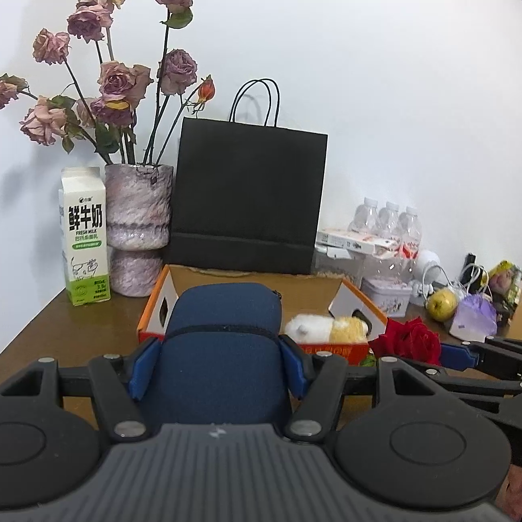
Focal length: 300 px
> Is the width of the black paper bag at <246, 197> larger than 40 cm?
Nope.
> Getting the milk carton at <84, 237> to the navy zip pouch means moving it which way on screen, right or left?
Right.
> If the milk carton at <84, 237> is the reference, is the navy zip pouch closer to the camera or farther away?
Closer.
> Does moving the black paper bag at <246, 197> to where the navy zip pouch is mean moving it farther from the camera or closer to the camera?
Closer.
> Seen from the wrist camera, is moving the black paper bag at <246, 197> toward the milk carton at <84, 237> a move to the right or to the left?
Left.
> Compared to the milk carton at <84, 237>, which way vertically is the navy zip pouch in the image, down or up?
Down.
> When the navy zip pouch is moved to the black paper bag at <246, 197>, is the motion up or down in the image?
Up.
